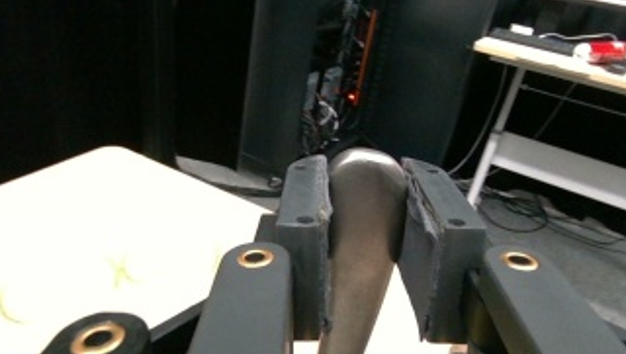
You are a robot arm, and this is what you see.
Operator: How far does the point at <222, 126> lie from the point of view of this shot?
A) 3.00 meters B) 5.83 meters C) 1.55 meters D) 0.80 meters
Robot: C
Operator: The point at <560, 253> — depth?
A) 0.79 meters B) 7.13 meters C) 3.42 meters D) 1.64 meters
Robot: D
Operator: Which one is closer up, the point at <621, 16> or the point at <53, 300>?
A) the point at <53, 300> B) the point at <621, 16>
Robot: A
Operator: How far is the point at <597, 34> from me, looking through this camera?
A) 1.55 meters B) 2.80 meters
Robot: A
